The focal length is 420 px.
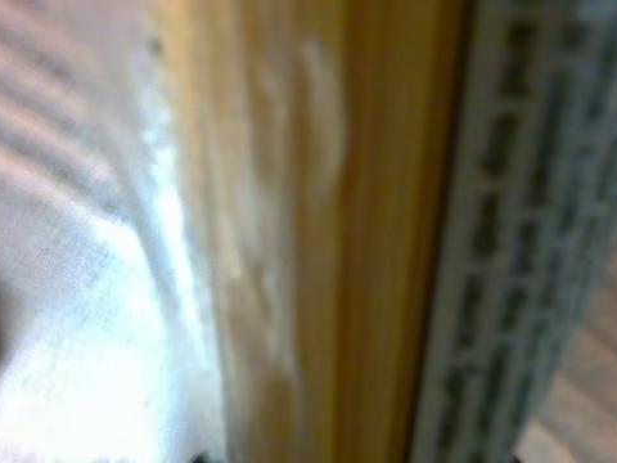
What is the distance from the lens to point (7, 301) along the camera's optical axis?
111 millimetres

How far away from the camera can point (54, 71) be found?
0.273 ft

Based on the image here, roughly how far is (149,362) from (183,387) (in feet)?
0.043

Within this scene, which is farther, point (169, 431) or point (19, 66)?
point (169, 431)

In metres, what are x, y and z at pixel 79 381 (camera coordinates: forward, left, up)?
(0.123, 0.067, -0.044)

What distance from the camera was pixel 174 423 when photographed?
0.428ft

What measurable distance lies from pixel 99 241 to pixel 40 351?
4.4 centimetres

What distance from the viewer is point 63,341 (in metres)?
0.116

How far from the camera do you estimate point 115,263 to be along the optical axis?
0.104 meters

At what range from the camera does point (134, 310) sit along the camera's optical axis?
0.361 ft

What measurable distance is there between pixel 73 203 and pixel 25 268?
0.025 m

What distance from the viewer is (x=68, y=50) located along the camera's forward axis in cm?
8.1

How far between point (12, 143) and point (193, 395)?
0.266 feet

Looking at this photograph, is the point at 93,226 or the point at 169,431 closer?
the point at 93,226

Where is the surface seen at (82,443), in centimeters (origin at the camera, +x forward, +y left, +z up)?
(13.7, 7.3, -6.8)

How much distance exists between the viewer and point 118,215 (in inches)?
3.84

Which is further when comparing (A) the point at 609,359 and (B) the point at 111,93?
(A) the point at 609,359

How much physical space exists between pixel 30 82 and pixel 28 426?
0.355ft

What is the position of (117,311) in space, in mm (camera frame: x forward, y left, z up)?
(110, 50, -21)

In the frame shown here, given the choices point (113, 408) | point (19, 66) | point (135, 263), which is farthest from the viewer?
point (113, 408)

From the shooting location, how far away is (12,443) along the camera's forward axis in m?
0.138

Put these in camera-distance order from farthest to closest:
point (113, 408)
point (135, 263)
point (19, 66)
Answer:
point (113, 408) → point (135, 263) → point (19, 66)

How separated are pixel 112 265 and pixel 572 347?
0.403 feet
